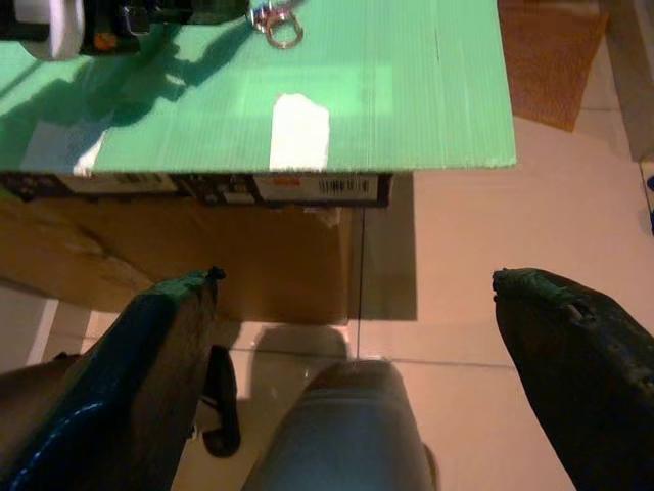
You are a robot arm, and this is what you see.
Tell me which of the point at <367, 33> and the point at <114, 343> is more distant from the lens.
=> The point at <367, 33>.
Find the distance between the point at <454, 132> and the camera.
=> 9.8 in.
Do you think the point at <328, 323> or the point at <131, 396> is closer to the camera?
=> The point at <131, 396>.
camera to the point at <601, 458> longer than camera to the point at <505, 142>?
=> No.
